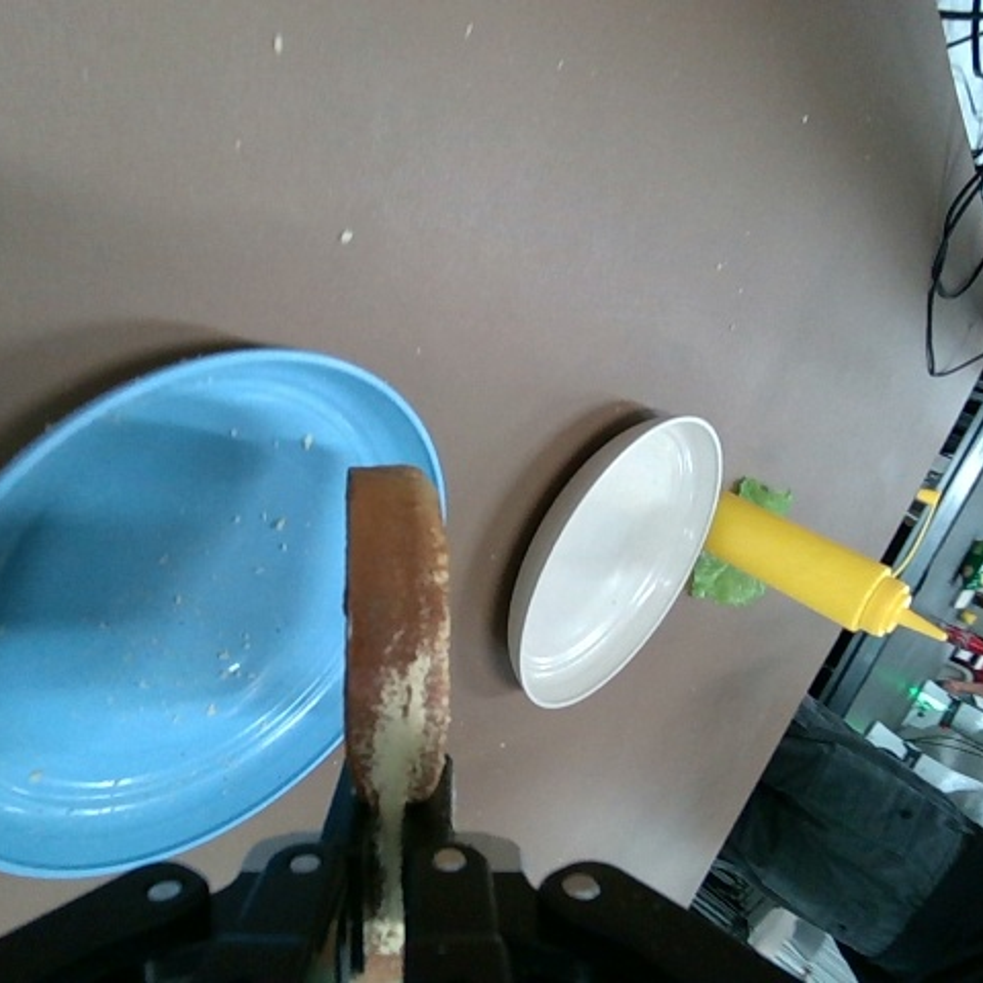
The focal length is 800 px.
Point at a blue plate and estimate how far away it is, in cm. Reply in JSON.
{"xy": [113, 617], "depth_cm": 25.8}
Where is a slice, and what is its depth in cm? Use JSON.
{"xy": [400, 637], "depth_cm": 14.2}
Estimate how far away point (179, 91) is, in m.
0.212
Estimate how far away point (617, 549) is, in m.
0.519
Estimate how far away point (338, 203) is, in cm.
26.3
